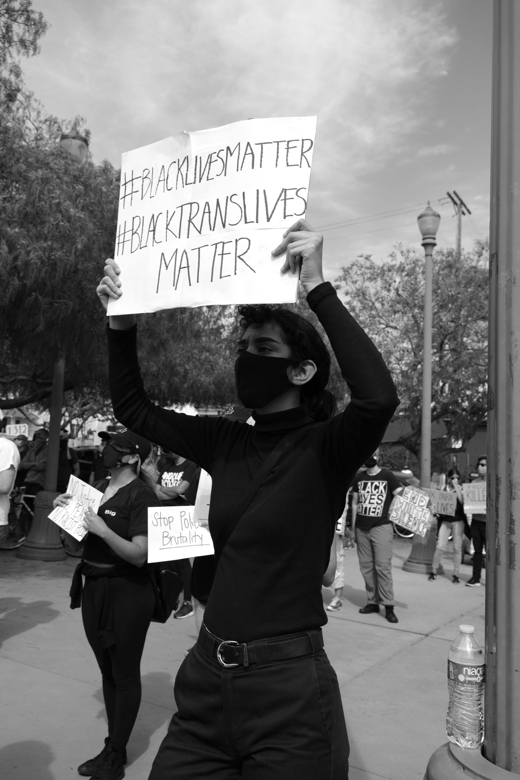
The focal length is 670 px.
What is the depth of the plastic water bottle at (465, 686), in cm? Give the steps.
Opposite edges: (466, 624), (465, 748)
True size ≈ 36.8 cm
Size in the image = sqrt((466 - 465)^2 + (748 - 624)^2) = 124 px
Distance from the camera = focal length * true size / size in the image = 670 * 36.8 / 124 = 198.8 cm
